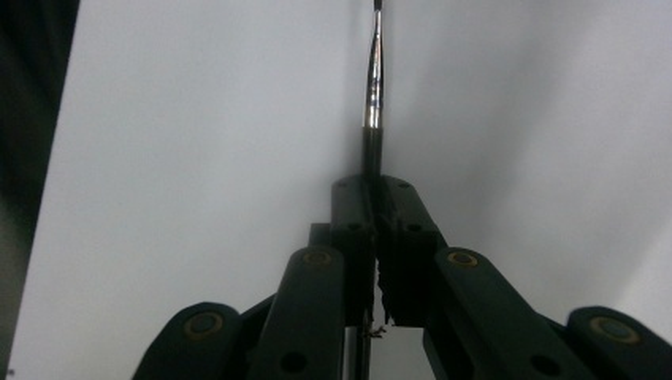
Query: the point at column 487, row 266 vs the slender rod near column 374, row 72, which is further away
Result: the slender rod near column 374, row 72
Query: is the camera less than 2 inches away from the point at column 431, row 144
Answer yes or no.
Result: no
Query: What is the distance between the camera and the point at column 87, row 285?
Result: 4.5 inches
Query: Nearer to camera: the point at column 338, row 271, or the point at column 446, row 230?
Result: the point at column 338, row 271
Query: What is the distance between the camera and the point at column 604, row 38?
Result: 4.1 inches
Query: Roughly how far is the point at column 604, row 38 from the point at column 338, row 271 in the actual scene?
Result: 4.3 inches
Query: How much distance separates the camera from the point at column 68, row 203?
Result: 4.2 inches
